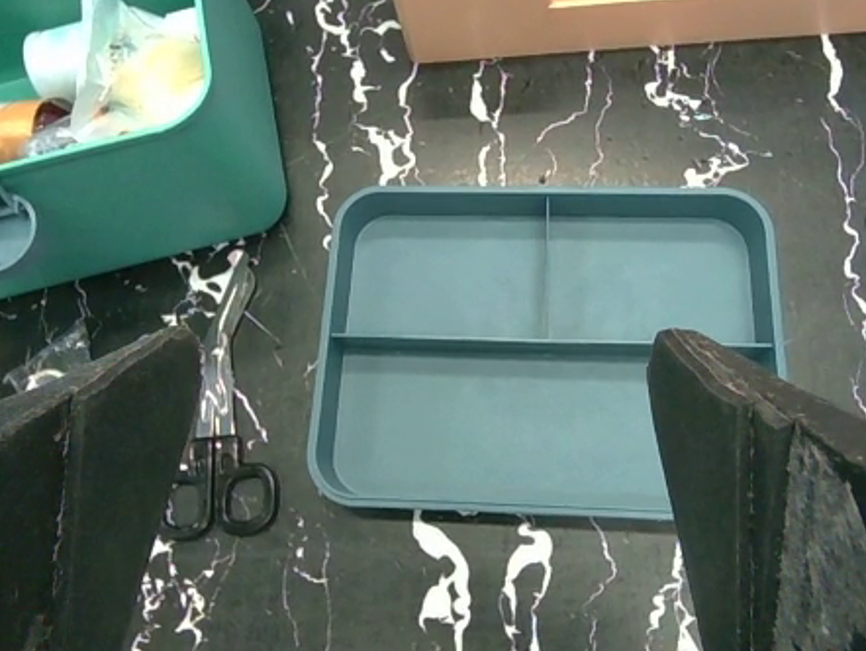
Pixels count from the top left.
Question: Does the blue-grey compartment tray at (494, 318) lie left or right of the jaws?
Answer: right

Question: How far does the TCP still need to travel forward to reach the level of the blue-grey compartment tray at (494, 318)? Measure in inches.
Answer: 5.7 in

